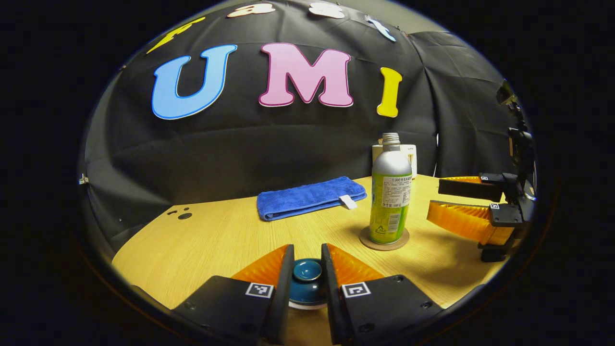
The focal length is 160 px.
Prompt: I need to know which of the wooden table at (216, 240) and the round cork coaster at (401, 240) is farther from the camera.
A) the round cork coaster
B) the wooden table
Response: B

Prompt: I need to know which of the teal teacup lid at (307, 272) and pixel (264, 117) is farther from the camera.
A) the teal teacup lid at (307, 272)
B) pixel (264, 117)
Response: B

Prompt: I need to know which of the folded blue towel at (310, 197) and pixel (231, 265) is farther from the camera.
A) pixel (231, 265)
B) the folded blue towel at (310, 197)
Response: B

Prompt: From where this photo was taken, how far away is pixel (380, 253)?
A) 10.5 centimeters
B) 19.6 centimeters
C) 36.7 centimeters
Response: B

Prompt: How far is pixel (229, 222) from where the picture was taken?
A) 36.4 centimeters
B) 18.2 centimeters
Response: A

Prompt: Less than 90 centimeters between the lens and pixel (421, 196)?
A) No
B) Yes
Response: B

